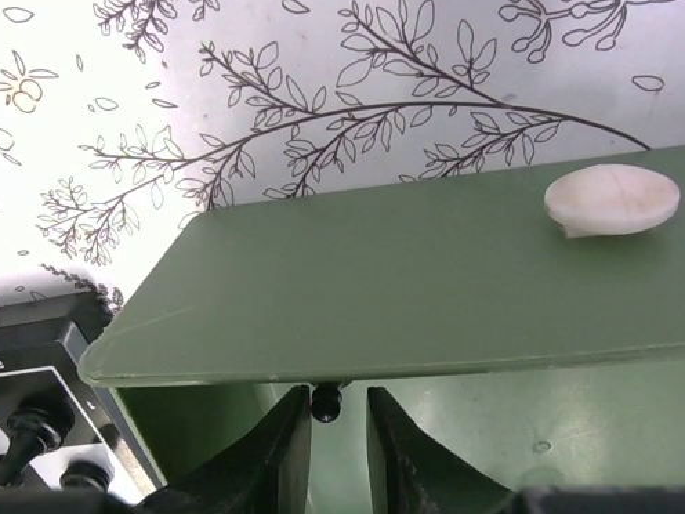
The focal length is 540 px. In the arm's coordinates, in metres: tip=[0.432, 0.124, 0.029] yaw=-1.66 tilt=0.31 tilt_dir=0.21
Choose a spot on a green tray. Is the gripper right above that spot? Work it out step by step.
Green tray: pixel (446, 274)
Where the gripper would land: (334, 403)
Offset right in the image ≈ 0.023 m
Offset up in the image ≈ 0.054 m
Image right, in the arm's axes = (cos(yaw), sin(yaw)) = (cos(-1.66), sin(-1.66)) = (-0.089, -0.996)
Image up, in the arm's axes = (-sin(yaw), cos(yaw)) = (0.996, -0.089)
Move = offset right × image right + offset up × image up = 0.023 × (-0.089, -0.996) + 0.054 × (0.996, -0.089) = (0.052, -0.028) m
Target = tip + move = (0.432, 0.124) + (0.052, -0.028) = (0.484, 0.096) m
Length of the move = √(0.052² + (-0.028)²) = 0.059 m
Lined up (within 0.02 m)? 0.059 ≥ 0.02, so no
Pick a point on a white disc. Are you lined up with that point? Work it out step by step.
White disc: pixel (612, 199)
Where the gripper would land: (334, 403)
Offset right in the image ≈ 0.049 m
Offset up in the image ≈ 0.068 m
Image right, in the arm's axes = (cos(yaw), sin(yaw)) = (cos(-1.66), sin(-1.66)) = (-0.089, -0.996)
Image up, in the arm's axes = (-sin(yaw), cos(yaw)) = (0.996, -0.089)
Move = offset right × image right + offset up × image up = 0.049 × (-0.089, -0.996) + 0.068 × (0.996, -0.089) = (0.063, -0.055) m
Target = tip + move = (0.432, 0.124) + (0.063, -0.055) = (0.495, 0.069) m
Length of the move = √(0.063² + (-0.055)²) = 0.084 m
Lined up (within 0.02 m)? 0.084 ≥ 0.02, so no
